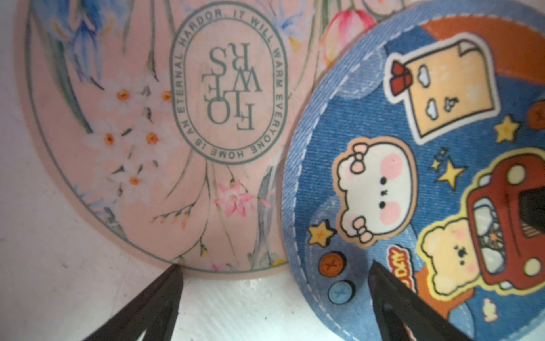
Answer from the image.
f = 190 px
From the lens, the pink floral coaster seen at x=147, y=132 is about 9 cm away.
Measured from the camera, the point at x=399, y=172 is 9 cm away.
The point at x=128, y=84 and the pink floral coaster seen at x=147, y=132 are 2 cm apart.
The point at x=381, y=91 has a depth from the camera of 9 cm.
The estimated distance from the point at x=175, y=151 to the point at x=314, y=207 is 7 cm.
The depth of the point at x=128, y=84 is 9 cm.
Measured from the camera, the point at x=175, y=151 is 9 cm away.
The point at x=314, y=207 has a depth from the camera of 10 cm.
